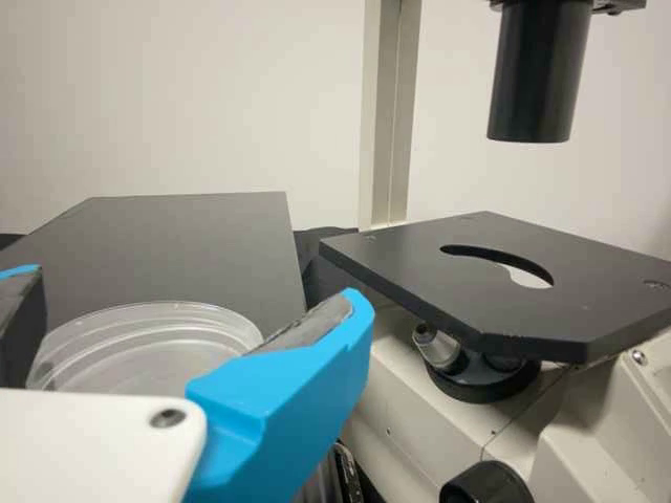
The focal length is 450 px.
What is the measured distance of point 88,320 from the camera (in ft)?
0.72

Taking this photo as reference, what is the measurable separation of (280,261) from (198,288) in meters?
0.07

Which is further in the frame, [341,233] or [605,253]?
[341,233]

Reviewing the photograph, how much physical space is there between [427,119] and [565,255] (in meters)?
0.72

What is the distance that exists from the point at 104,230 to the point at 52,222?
71mm

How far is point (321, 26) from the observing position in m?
0.95

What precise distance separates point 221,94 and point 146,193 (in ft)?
0.92

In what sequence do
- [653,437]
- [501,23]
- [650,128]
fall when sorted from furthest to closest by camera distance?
[650,128] → [501,23] → [653,437]

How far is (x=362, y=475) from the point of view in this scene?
0.34 meters

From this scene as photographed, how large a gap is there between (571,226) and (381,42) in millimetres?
816

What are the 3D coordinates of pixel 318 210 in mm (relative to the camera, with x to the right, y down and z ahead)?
(-43, -96, 1078)

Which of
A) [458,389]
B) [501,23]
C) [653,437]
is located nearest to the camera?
[653,437]

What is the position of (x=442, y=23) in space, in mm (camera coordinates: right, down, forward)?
(212, -451, 915)

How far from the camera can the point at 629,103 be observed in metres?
0.90

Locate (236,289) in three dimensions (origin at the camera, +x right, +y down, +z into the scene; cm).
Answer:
(-6.9, 2.7, 31.7)

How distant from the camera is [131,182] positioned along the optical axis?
1024mm

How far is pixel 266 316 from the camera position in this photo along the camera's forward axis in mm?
278

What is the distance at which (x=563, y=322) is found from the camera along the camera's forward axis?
0.729ft

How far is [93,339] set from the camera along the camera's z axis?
0.22 meters

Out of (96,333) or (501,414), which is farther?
(501,414)

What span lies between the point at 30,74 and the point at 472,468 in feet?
3.56

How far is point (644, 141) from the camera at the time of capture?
0.91 m

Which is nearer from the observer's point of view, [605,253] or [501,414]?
[501,414]
